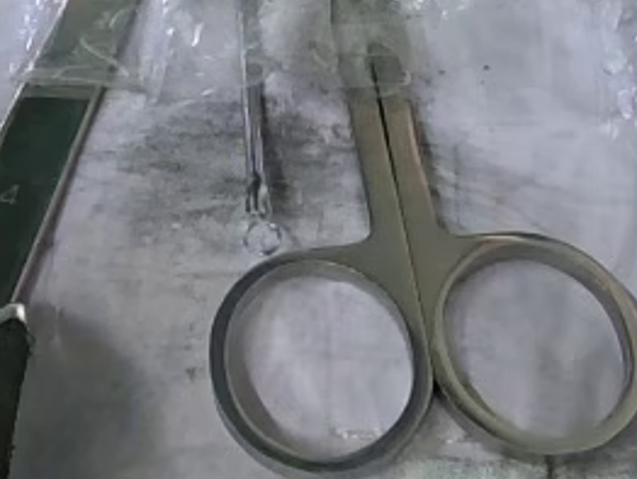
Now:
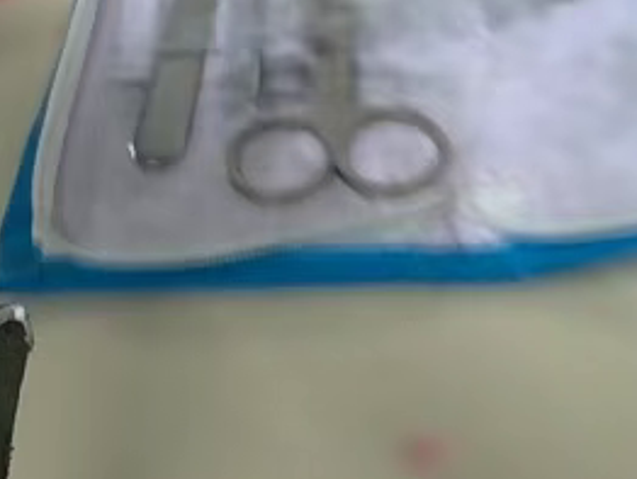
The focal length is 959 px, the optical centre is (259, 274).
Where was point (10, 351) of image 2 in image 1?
on the gripper
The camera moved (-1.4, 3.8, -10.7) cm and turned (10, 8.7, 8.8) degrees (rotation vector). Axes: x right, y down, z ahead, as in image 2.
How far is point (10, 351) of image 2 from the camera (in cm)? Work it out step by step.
Match in image 1: it moves with the camera, so can't triangulate
Depth by eye ~ 9.5 cm
